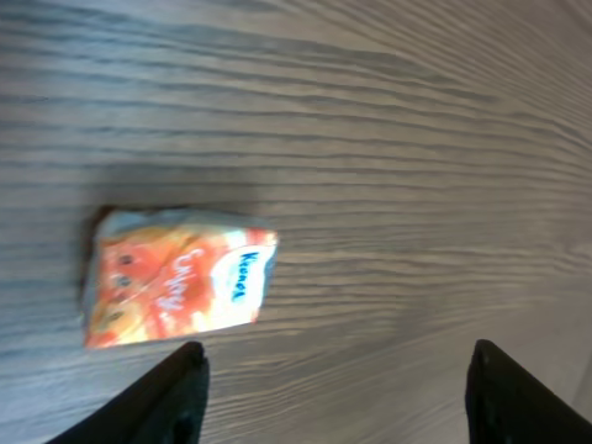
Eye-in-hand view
Who is nearer to the camera, the surface at (181, 332) or the surface at (290, 343)? Reply in plain English.
=> Pretty sure it's the surface at (181, 332).
Estimate the real-world distance between the surface at (40, 368) and the surface at (459, 127). (Unit: inches) No need to be exact. Reply in plain English.
=> It's about 11 inches.
If I'm looking through this camera, how far away is the surface at (555, 341) (inches)? No need to be exact. Reply in plain English.
=> 21 inches or so.
